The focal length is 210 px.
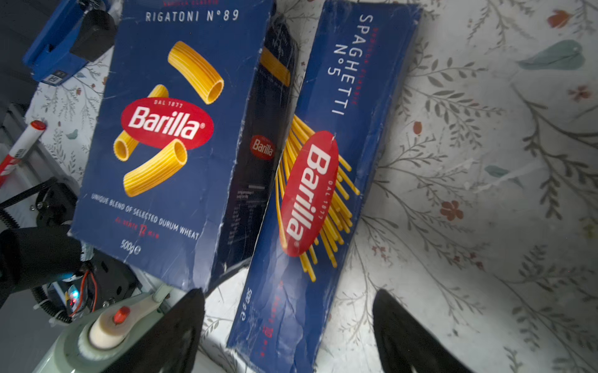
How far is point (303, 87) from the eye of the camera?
0.507ft

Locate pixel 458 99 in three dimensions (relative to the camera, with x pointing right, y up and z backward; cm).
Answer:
(12.6, 5.8, -15.5)

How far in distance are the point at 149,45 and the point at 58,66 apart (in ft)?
0.795

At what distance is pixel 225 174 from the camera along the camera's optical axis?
130mm

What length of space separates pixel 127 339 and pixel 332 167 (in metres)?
0.218

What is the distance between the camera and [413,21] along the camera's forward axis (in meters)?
0.139

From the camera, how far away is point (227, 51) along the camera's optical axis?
0.467 feet

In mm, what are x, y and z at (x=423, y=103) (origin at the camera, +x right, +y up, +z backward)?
(105, 57, -162)

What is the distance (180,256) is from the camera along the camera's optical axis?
137mm

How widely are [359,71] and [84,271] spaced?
1.184 feet

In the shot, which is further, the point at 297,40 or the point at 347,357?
the point at 297,40

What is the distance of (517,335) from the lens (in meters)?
0.136

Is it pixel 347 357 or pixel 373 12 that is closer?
pixel 373 12

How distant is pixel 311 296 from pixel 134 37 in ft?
0.765

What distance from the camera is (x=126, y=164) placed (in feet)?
0.521

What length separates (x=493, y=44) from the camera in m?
0.151

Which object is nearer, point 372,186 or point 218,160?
point 218,160

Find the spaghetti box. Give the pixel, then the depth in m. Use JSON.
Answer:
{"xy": [323, 162], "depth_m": 0.142}
